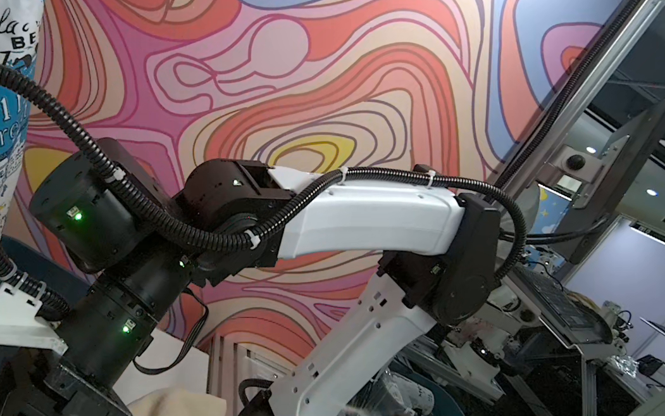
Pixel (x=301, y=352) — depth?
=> Pixel (x=301, y=352) sits about 83.8 cm away.
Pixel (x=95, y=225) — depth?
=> Pixel (x=95, y=225) sits about 24.9 cm away.
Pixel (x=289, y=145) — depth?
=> Pixel (x=289, y=145) sits about 69.7 cm away.
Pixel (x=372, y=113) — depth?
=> Pixel (x=372, y=113) sits about 71.4 cm away.
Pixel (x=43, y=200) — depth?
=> Pixel (x=43, y=200) sits about 23.9 cm away.
